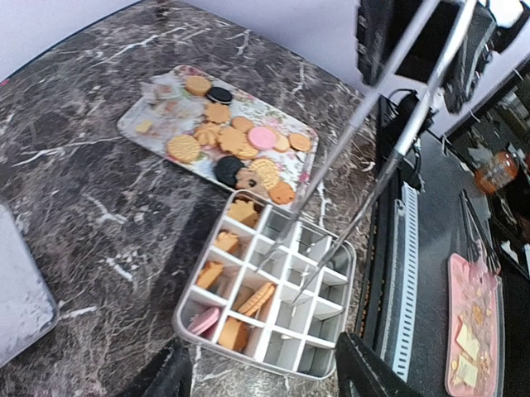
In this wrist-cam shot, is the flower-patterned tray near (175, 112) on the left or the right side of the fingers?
Left.

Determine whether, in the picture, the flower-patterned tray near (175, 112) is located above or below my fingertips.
Above.

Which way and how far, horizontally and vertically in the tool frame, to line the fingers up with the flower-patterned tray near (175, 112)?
5.2 inches to the left / 1.7 inches up.

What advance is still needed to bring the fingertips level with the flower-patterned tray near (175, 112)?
14.8 inches.

